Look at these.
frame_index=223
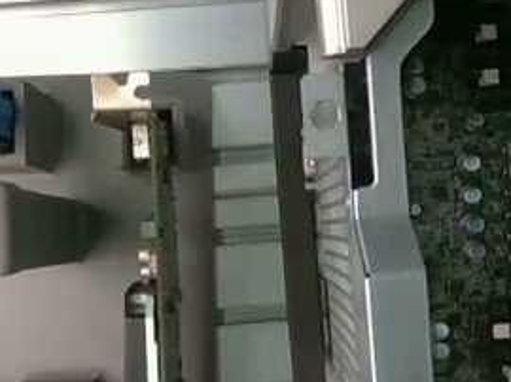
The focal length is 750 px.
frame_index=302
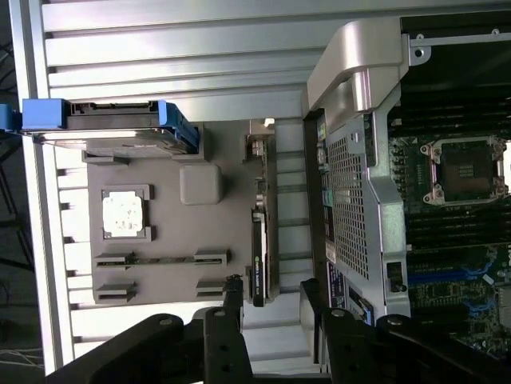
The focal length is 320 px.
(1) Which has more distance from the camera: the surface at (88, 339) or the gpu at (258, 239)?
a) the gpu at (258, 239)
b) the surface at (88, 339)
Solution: b
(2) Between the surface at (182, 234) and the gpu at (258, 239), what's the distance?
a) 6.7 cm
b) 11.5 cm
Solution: b
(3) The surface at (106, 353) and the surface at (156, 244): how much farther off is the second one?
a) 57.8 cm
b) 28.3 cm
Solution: b
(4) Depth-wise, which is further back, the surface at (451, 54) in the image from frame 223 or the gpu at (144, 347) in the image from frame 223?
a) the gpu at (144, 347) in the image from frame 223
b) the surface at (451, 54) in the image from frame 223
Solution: b
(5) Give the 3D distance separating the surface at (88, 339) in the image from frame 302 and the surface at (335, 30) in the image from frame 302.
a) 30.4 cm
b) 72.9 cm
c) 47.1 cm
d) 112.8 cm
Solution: c
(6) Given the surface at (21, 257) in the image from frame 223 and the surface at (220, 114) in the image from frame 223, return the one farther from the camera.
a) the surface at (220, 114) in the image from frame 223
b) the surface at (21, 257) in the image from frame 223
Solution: a
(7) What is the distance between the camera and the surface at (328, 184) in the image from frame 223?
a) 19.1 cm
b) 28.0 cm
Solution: b
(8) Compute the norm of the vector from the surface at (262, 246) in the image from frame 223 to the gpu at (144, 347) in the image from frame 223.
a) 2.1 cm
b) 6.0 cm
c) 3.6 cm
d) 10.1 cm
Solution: d
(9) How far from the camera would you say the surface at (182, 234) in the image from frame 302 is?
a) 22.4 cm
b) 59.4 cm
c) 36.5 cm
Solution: c
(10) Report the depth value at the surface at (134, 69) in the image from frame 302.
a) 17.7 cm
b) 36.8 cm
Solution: b
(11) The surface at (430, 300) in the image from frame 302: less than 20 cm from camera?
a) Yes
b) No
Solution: b
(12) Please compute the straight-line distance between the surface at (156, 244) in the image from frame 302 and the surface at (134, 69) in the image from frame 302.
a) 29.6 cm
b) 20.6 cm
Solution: b
